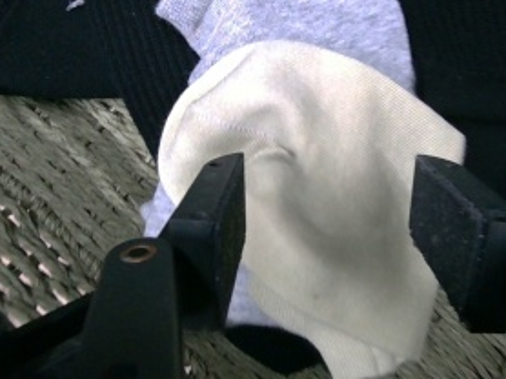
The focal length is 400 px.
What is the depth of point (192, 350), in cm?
16.8
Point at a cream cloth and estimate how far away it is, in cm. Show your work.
Pixel: (330, 130)
Opposite edges: (200, 77), (435, 289)
Apparent size = √((435 − 200)² + (289 − 77)²) = 316 px
True size ≈ 9.4 cm
Depth = focal length × true size ÷ apparent size = 400 × 9.4 ÷ 316 = 11.9 cm
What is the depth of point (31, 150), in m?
0.165
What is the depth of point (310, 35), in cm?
13.1
